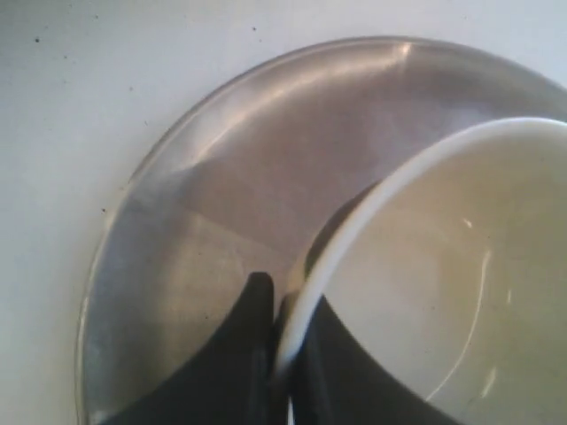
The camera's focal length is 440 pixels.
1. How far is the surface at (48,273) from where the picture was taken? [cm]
16.7
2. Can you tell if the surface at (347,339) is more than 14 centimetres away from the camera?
No
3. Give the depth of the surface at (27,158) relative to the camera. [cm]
17.7
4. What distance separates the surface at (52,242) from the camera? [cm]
16.9
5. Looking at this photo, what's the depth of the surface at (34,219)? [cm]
17.0
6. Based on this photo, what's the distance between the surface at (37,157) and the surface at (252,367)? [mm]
147
